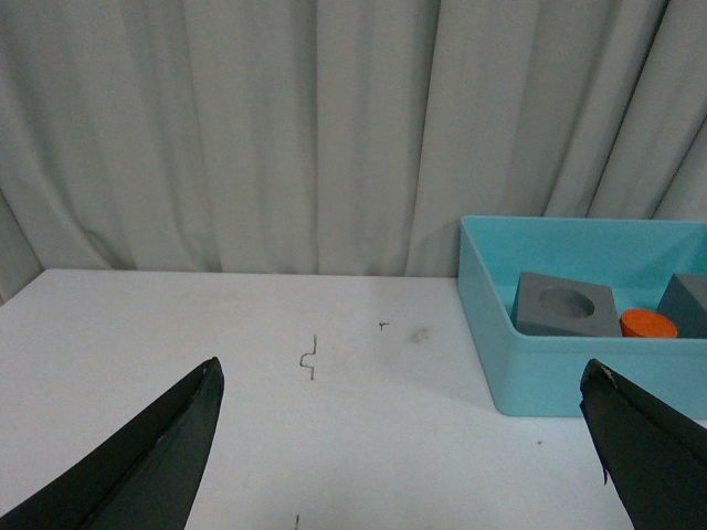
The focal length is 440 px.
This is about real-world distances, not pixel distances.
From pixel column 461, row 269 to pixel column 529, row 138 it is 7 in.
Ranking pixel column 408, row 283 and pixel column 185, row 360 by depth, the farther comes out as pixel column 408, row 283.
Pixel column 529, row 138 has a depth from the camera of 20 in.
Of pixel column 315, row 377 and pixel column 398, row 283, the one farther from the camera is pixel column 398, row 283.
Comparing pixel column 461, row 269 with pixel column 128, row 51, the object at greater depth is pixel column 461, row 269.
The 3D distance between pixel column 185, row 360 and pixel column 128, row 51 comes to 13 in.
